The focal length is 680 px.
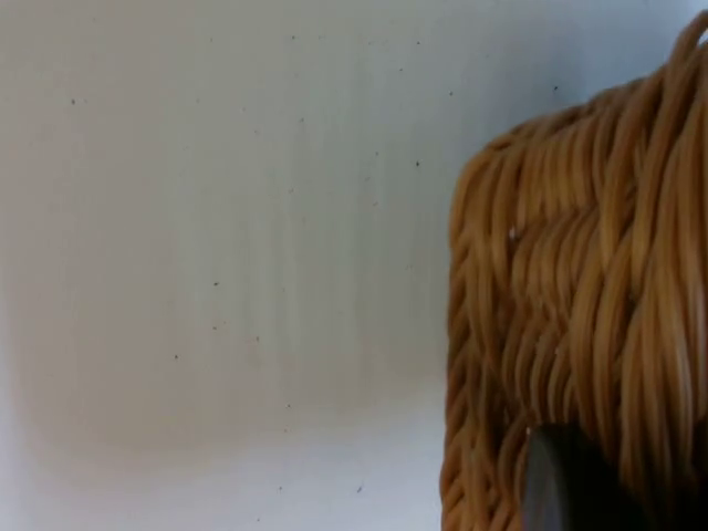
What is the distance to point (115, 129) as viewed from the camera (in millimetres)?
202

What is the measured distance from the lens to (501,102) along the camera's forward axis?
0.910 feet

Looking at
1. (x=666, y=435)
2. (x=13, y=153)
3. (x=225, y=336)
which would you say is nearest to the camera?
(x=666, y=435)

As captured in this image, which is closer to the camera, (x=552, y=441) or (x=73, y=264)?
(x=552, y=441)

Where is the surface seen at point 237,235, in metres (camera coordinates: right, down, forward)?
(-0.041, -0.014, 0.228)

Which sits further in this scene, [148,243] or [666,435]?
[148,243]

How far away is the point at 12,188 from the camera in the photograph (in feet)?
0.62

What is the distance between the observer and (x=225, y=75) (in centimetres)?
21.7

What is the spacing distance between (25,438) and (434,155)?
17.1 cm

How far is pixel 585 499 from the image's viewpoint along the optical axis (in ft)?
0.29

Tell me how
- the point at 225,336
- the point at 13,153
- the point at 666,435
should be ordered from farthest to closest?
the point at 225,336 > the point at 13,153 > the point at 666,435

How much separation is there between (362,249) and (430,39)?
3.29 inches

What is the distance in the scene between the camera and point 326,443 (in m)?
0.26

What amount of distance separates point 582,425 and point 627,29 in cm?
25.7

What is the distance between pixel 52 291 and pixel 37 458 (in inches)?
1.98

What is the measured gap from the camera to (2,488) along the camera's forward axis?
0.20 metres

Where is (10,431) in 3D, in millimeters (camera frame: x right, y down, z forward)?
(-101, 45, 199)

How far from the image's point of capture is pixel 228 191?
22.4cm

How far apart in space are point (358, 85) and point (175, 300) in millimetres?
99

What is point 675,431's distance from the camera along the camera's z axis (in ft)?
0.33

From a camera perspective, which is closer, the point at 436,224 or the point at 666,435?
the point at 666,435

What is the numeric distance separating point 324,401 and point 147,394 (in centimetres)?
6.7

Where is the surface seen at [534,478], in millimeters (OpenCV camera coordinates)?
(29, 33, 113)
